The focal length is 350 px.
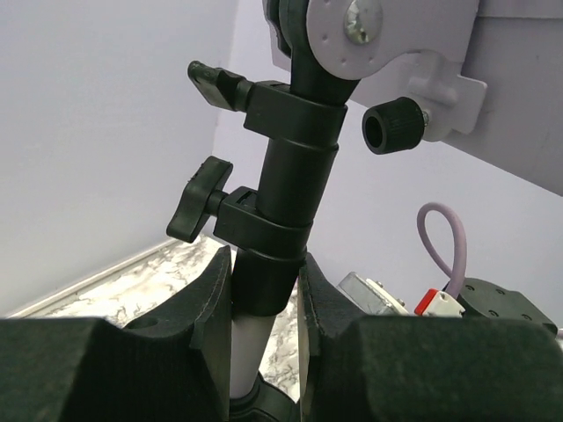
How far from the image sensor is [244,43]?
73.9 cm

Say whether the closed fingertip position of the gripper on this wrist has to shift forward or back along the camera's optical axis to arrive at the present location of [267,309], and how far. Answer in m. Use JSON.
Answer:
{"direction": "back", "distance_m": 0.022}

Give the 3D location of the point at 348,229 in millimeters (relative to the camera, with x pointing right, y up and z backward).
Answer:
(141, -30, -755)

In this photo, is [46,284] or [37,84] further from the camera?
[46,284]

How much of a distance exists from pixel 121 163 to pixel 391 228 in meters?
0.54

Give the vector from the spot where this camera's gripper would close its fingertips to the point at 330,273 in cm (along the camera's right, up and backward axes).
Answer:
(11.4, -11.8, -65.8)

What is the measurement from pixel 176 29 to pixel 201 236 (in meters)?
0.48

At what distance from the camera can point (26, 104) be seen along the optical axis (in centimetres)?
44.1

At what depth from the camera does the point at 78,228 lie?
596mm

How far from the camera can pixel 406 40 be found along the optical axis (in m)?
0.10

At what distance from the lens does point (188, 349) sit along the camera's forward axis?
2.49 inches

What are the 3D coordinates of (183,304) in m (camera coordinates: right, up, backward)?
(-0.026, -0.023, -0.088)

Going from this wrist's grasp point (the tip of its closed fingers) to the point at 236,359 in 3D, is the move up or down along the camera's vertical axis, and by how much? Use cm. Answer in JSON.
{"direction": "down", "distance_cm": 3.9}

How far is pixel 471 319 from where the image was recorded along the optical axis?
3.4 cm

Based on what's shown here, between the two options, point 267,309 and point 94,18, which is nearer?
point 267,309

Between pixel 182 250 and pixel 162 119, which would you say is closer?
pixel 162 119

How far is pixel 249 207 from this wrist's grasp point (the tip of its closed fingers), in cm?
3.9

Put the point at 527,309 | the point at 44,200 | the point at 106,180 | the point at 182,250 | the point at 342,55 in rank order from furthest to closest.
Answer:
1. the point at 182,250
2. the point at 106,180
3. the point at 44,200
4. the point at 527,309
5. the point at 342,55

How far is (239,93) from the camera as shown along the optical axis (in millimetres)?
106

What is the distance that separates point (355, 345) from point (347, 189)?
2.318ft

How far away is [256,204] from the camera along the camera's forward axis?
0.383 feet

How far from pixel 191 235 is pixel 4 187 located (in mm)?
485

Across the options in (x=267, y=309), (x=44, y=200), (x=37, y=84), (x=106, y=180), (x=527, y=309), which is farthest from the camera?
(x=106, y=180)

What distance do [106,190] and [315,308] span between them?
0.63 metres

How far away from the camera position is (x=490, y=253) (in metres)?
0.64

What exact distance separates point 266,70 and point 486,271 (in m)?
0.60

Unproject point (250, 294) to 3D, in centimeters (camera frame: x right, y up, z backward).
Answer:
(-1.2, -2.9, -12.4)
